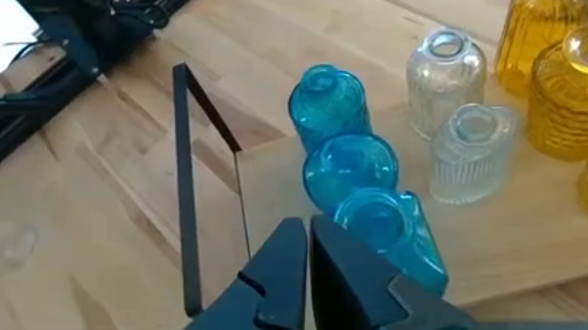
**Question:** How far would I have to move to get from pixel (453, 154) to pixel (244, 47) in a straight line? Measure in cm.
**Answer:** They're about 36.4 centimetres apart.

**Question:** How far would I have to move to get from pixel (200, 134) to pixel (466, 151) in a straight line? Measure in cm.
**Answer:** They're about 32.6 centimetres apart.

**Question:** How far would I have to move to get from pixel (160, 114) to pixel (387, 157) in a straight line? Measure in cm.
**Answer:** They're about 36.1 centimetres apart.

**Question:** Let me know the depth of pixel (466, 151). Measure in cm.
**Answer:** About 34.0 centimetres.

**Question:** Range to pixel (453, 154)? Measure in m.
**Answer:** About 0.346 metres from the camera.

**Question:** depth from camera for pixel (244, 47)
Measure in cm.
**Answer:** Roughly 62.1 centimetres.

